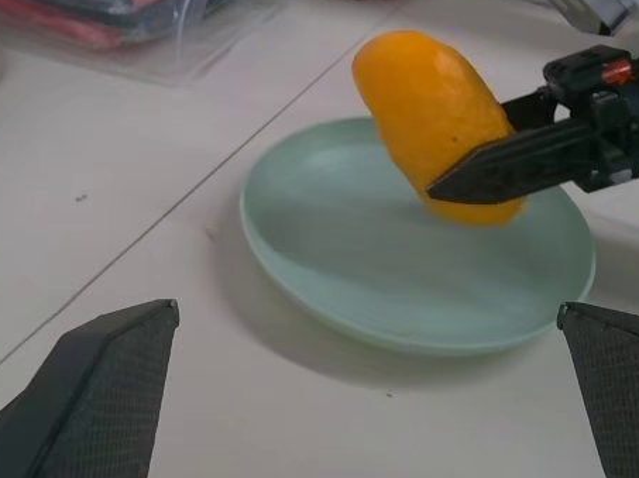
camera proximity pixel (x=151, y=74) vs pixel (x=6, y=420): Pixel (x=6, y=420)
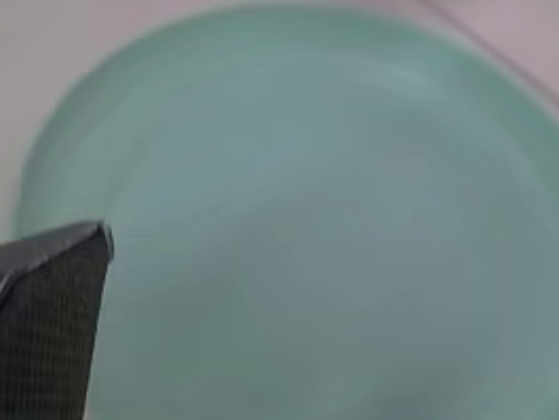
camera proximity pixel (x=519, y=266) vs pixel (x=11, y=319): Pixel (x=11, y=319)
